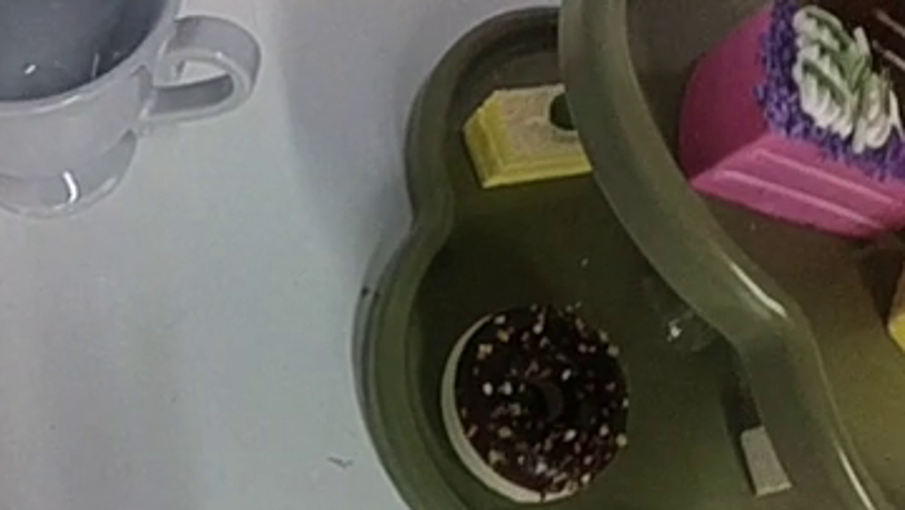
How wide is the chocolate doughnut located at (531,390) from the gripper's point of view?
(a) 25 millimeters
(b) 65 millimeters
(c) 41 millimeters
(b) 65 millimeters
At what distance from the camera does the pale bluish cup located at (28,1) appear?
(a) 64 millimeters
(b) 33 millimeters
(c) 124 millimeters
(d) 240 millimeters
(d) 240 millimeters
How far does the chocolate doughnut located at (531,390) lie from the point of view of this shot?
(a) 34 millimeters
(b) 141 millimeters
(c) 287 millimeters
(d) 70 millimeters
(c) 287 millimeters
